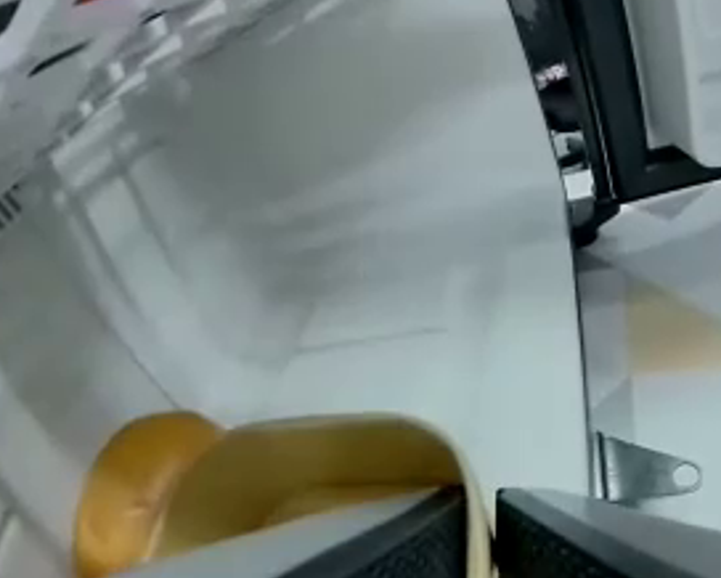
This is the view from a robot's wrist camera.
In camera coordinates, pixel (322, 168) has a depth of 270mm.
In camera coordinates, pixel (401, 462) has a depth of 123mm.
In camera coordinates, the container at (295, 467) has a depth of 144mm.
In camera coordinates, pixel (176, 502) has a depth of 150mm.
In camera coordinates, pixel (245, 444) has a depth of 150mm.
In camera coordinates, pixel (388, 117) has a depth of 231mm.
